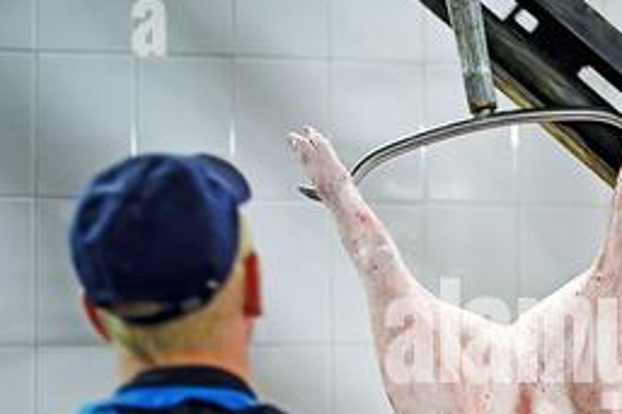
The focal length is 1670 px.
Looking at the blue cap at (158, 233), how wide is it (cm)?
I'd estimate 19.9 cm.
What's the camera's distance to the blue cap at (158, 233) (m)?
1.991 m.
